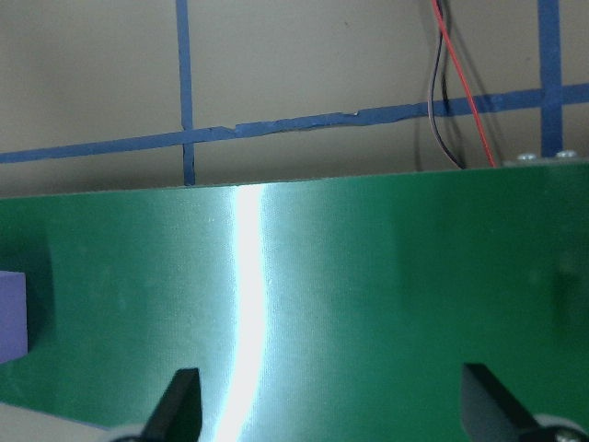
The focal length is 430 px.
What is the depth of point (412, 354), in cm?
19.2
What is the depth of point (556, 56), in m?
0.224
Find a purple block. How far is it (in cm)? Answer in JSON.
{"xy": [11, 316], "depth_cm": 28.6}
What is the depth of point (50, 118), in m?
0.375
